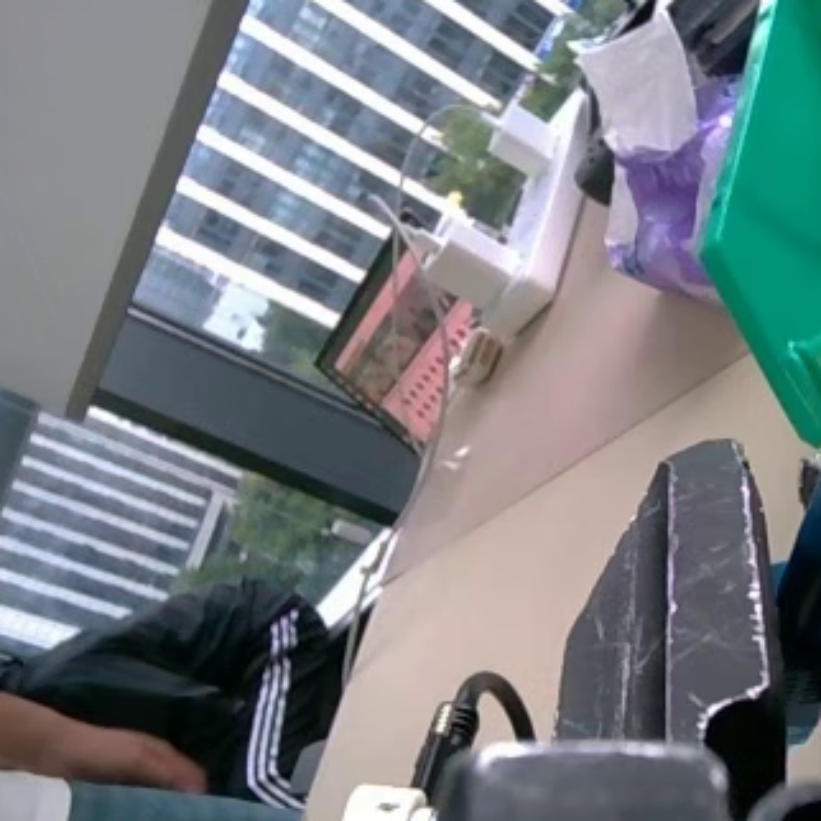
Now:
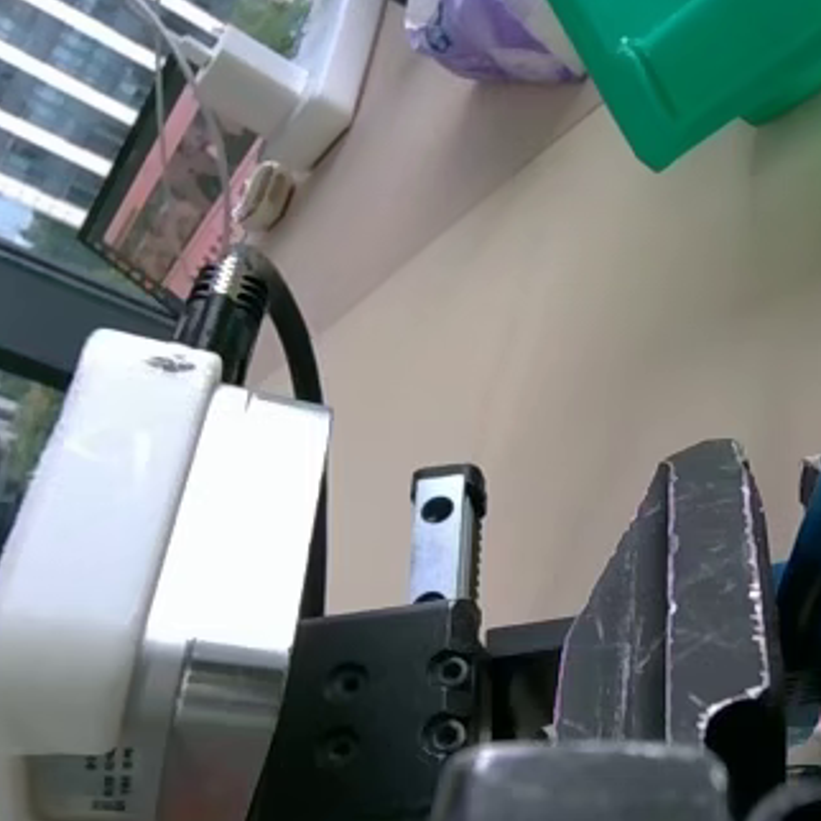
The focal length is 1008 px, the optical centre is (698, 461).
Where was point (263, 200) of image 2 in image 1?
[475, 362]
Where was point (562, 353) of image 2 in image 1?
hidden
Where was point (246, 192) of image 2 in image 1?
[460, 349]
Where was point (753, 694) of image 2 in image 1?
on the gripper
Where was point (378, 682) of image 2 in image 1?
out of view
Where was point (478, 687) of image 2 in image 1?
out of view
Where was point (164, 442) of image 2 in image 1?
out of view
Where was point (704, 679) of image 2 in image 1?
on the gripper
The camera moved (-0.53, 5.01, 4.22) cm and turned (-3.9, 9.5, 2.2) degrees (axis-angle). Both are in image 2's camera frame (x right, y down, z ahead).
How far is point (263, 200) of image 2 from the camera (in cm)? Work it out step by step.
Match in image 1: (475, 362)
Lens distortion: small
Without the rotation = (475, 362) rotated by (3.9, -9.5, -2.2) degrees = (283, 297)
Parallax in y = 297 - 200 = 97 px
Pixels from centre = 297 - 461 = -164 px
Depth = (focal length × move down - pixels from centre × move ahead) / parallax = (1008 × 5.01 - (-164) × 4.22) / 97 = (5050.08 - (-692.08)) / 97 = 5742.16 / 97 = 59.2 cm
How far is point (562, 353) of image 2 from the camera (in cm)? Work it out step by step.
Match in image 1: hidden, so can't triangulate
Depth by eye ≈ 30.9 cm
